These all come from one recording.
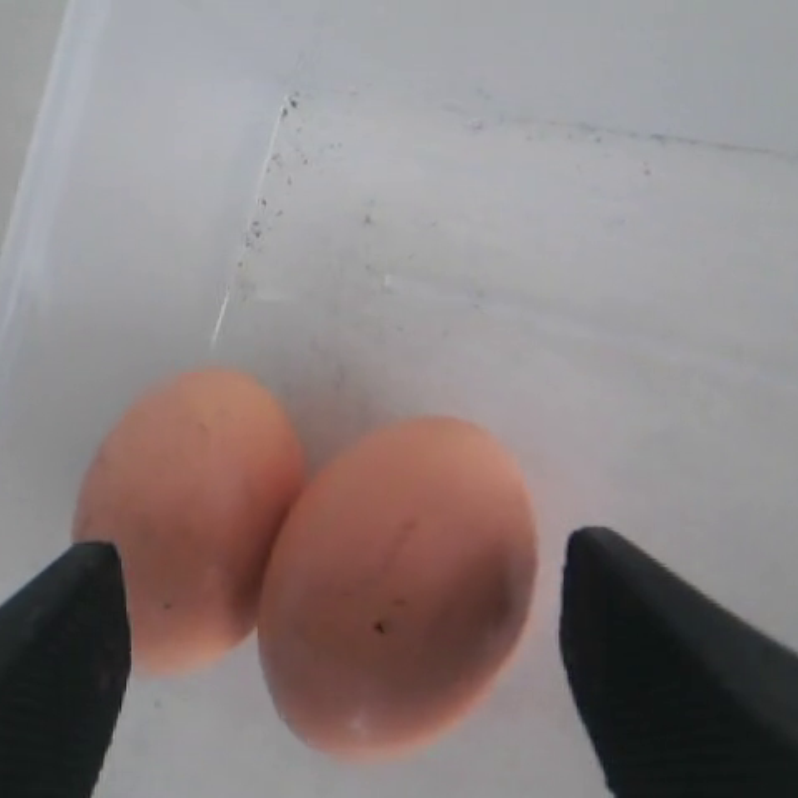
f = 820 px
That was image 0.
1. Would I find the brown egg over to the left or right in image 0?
Left.
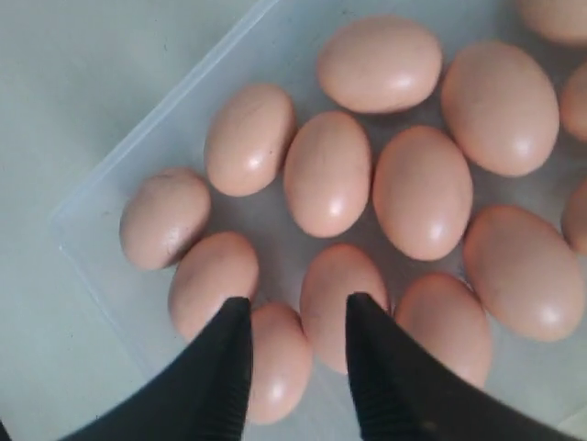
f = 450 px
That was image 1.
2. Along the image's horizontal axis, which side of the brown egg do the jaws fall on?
Left.
